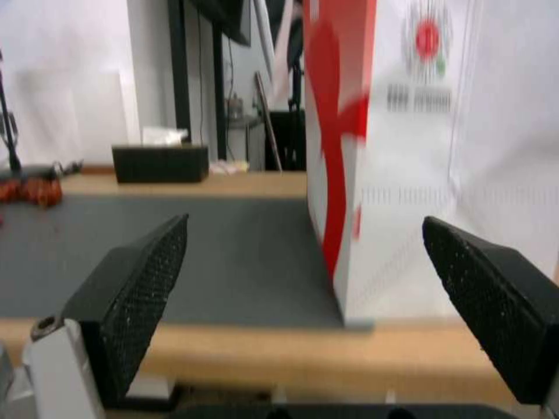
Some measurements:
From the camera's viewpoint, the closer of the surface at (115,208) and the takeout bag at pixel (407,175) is the takeout bag at pixel (407,175).
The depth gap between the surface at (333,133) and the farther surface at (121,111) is 58 cm.
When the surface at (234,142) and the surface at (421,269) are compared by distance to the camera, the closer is the surface at (421,269).
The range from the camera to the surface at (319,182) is 33 cm.
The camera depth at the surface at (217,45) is 143 cm.
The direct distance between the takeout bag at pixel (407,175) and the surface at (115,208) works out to 56 cm.
